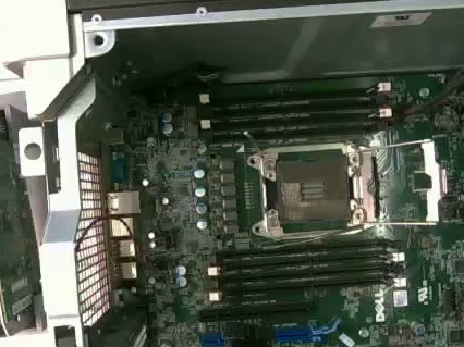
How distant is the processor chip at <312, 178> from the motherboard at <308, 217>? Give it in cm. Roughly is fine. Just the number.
3
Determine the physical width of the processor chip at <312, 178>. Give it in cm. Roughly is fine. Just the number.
6
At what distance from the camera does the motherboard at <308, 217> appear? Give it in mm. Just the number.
352
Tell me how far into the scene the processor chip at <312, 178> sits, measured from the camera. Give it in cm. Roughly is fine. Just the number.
35
